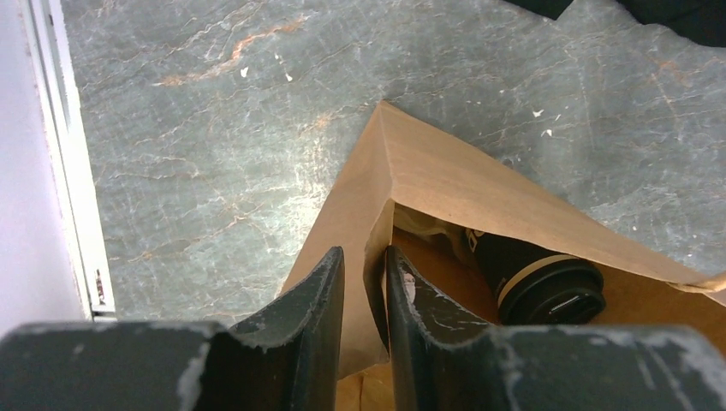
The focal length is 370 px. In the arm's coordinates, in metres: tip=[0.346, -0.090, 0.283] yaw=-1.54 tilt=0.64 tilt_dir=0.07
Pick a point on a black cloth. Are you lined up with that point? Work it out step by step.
Black cloth: at (697, 20)
Spot straight below the gripper: (372, 165)
Gap right in the image ≈ 0.318 m
Gap up in the image ≈ 0.144 m
Image right, in the arm's axes = (cos(yaw), sin(yaw)) = (cos(-1.54), sin(-1.54)) = (0.031, -1.000)
Image up, in the arm's axes = (-sin(yaw), cos(yaw)) = (1.000, 0.031)
Move = gap right × image right + gap up × image up = 0.318 × (0.031, -1.000) + 0.144 × (1.000, 0.031) = (0.154, -0.314) m
Goal = tip + move = (0.346, -0.090) + (0.154, -0.314) = (0.500, -0.404) m
Length of the move = √(0.154² + (-0.314)²) = 0.350 m
Lined up (within 0.02 m)? 0.350 ≥ 0.02, so no
